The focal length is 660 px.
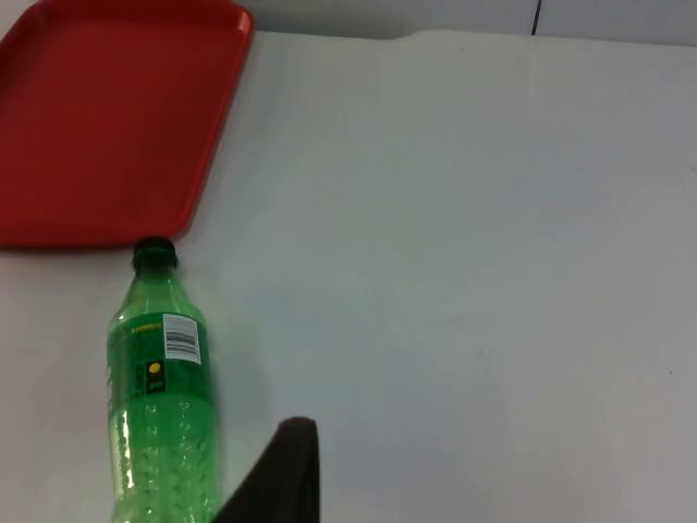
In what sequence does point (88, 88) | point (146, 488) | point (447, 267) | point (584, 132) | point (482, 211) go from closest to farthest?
1. point (146, 488)
2. point (447, 267)
3. point (482, 211)
4. point (584, 132)
5. point (88, 88)

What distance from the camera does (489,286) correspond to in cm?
49.2

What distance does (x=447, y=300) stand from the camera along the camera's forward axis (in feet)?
1.589

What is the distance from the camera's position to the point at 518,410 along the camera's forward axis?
0.427 metres

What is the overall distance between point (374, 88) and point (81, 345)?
1.195ft

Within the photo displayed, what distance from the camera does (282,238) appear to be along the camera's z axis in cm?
52.5

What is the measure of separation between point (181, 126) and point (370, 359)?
0.299 metres

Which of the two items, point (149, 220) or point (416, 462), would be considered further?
point (149, 220)

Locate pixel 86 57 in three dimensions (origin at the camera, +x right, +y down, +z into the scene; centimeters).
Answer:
(-26.5, -22.7, 68.1)

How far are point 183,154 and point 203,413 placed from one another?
0.924 ft

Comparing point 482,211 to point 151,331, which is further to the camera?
point 482,211

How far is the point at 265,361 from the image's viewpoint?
17.83 inches

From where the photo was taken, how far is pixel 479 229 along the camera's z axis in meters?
0.528

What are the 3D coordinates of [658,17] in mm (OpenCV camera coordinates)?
(311, -263, 669)

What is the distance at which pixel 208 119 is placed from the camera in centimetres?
61.5

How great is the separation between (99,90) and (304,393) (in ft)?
1.284

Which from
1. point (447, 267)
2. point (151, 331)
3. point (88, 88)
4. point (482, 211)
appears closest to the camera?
point (151, 331)

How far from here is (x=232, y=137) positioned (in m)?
0.604

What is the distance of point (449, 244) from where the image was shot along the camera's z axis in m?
0.518

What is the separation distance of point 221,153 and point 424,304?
9.41 inches

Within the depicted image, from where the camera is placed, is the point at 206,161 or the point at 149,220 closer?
the point at 149,220

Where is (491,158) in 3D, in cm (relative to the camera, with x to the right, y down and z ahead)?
(12.6, -10.7, 58.1)

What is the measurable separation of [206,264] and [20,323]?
0.135 meters
